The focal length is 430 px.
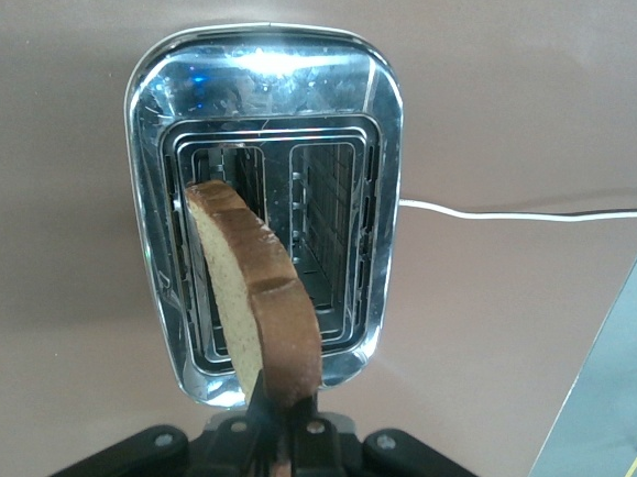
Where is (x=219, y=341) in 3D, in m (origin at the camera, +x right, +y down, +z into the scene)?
(-0.067, 0.069, 0.285)

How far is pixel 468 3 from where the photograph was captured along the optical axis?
0.40 meters

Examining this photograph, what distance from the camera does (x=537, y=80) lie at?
18.05 inches

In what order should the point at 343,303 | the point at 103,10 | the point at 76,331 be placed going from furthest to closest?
1. the point at 76,331
2. the point at 103,10
3. the point at 343,303

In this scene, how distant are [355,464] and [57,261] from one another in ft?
1.31

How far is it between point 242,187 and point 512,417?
0.69m

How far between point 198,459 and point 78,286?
0.38 metres

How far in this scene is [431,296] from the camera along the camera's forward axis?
0.56 m

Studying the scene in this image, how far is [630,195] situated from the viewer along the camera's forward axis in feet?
1.86

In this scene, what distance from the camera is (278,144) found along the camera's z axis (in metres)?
0.23

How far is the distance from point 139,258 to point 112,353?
0.404 ft

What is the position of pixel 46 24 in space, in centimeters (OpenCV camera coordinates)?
(-21.0, -16.5, 32.7)

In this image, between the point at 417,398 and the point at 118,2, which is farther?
the point at 417,398

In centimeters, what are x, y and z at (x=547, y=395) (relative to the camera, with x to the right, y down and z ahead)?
(39.4, 27.0, 72.5)

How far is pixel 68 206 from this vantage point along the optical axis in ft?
1.28

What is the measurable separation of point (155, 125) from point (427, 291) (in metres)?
0.42

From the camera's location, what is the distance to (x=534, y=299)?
1.998 feet

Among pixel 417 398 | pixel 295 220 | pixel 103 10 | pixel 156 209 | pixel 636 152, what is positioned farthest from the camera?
pixel 417 398

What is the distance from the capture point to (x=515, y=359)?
65.9 centimetres

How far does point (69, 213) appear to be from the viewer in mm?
392

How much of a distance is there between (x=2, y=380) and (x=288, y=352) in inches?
18.31

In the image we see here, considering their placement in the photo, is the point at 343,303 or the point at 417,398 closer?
the point at 343,303

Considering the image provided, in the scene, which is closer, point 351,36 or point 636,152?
point 351,36
